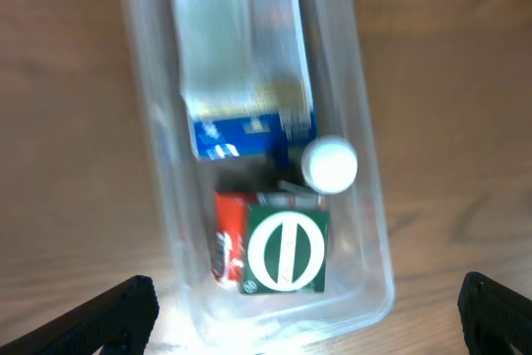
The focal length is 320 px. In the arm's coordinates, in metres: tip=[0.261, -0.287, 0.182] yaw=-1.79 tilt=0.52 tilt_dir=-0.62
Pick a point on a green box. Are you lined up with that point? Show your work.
Green box: pixel (288, 232)
Where the gripper would land: (256, 229)
Error right in the picture: about 0.022 m
Error up in the picture: about -0.002 m
Picture right, in the arm's axes = (cos(yaw), sin(yaw)) = (cos(-1.79), sin(-1.79)) = (-0.217, -0.976)
Picture up, in the arm's axes = (-sin(yaw), cos(yaw)) = (0.976, -0.217)
Move = error right * picture right + error up * picture up = 0.022 * (-0.217, -0.976) + (-0.002) * (0.976, -0.217) = (-0.007, -0.021) m
Target = tip + move = (0.261, -0.287) + (-0.007, -0.021) = (0.254, -0.308) m
Distance to move = sqrt((-0.007)^2 + (-0.021)^2) = 0.022 m
Lined up (within 0.02 m)? 0.022 >= 0.02, so no
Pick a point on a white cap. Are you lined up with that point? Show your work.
White cap: pixel (329, 157)
Where the gripper would land: (256, 229)
Error right in the picture: about 0.036 m
Error up in the picture: about 0.048 m
Picture right, in the arm's axes = (cos(yaw), sin(yaw)) = (cos(-1.79), sin(-1.79)) = (-0.217, -0.976)
Picture up, in the arm's axes = (-sin(yaw), cos(yaw)) = (0.976, -0.217)
Move = error right * picture right + error up * picture up = 0.036 * (-0.217, -0.976) + 0.048 * (0.976, -0.217) = (0.039, -0.046) m
Target = tip + move = (0.261, -0.287) + (0.039, -0.046) = (0.300, -0.333) m
Distance to move = sqrt(0.039^2 + (-0.046)^2) = 0.060 m
Lined up (within 0.02 m)? 0.060 >= 0.02, so no
